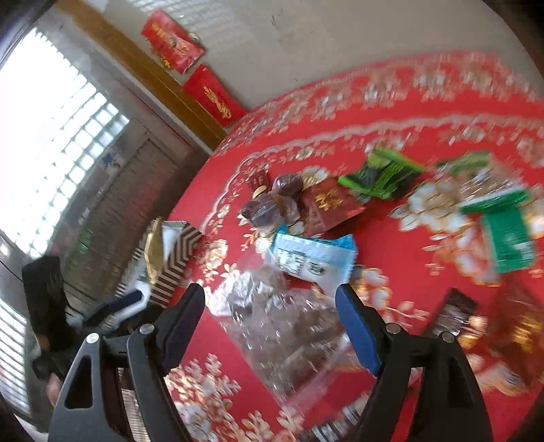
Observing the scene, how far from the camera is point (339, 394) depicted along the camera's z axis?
0.340 feet

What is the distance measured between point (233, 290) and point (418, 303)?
0.170m

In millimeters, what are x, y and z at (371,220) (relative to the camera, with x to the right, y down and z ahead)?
(89, -8, 167)

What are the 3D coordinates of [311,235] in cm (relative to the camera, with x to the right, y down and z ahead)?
(3.7, 0.5, 18.0)

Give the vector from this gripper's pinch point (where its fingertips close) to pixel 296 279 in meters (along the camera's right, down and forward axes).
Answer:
(0.022, 0.008, 0.050)

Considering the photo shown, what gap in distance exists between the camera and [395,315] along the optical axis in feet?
0.375

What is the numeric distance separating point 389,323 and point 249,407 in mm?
144

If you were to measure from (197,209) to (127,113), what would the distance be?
0.551 metres

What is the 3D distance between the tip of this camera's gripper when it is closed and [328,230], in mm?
87

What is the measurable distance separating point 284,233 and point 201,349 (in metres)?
0.160

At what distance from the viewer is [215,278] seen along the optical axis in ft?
0.826

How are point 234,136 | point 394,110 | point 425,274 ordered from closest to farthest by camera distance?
point 425,274 < point 394,110 < point 234,136

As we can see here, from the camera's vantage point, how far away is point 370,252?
0.152 metres

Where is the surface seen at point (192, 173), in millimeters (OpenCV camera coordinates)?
(-304, -222, 766)

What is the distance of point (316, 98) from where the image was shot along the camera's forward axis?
0.386 m

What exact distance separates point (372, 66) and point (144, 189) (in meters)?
0.785

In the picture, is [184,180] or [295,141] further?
[184,180]

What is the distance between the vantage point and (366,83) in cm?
30.5

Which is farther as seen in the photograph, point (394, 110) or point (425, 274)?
point (394, 110)

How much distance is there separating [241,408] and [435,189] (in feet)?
0.837

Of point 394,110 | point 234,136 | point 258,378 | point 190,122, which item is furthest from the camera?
point 190,122

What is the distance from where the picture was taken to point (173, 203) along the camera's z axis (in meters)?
0.719

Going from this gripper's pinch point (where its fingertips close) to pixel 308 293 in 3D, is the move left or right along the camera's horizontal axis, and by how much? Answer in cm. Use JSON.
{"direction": "right", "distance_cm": 3.0}

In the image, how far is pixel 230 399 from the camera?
14.4cm

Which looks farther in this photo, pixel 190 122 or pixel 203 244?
pixel 190 122

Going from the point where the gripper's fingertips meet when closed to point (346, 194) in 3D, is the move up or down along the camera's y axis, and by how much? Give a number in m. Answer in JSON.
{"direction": "up", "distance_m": 0.068}

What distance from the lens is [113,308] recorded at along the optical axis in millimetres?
194
